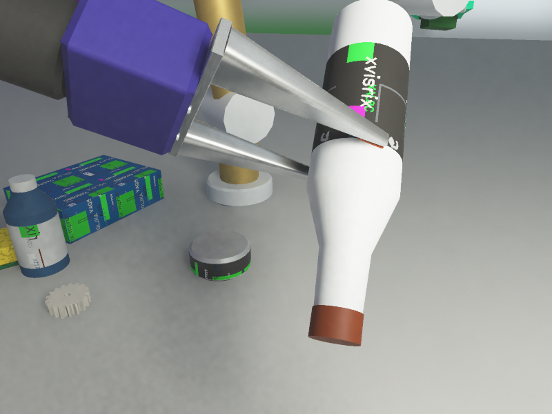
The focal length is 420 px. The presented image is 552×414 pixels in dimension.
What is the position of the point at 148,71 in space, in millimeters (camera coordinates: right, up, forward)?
(-60, 63, 198)

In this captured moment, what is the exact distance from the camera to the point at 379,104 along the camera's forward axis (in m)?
0.265

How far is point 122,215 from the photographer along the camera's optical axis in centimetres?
72.2

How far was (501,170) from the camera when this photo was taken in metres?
0.937

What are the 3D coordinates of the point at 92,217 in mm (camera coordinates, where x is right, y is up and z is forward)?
(-291, -16, 671)

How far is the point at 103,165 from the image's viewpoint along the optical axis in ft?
2.594

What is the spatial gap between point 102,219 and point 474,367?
0.567 metres

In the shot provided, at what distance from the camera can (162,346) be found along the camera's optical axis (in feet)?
1.503

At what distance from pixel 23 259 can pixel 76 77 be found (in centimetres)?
44.3

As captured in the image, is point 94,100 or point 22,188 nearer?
point 94,100

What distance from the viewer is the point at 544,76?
2089 millimetres

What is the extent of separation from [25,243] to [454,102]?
1.476m

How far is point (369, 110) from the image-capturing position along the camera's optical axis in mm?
262

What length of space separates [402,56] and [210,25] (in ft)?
1.444

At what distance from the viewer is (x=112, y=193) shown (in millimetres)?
693

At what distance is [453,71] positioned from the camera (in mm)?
2245

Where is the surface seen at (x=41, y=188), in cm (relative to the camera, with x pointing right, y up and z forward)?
(-38.6, 3.0, 69.5)

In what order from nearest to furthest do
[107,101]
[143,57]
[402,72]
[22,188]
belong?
[143,57] → [107,101] → [402,72] → [22,188]

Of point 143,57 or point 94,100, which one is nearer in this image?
point 143,57

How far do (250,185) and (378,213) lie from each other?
0.531 meters

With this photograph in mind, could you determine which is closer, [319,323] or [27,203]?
[319,323]

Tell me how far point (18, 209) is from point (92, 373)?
0.240m

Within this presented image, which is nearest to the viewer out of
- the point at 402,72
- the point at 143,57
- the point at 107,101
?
the point at 143,57
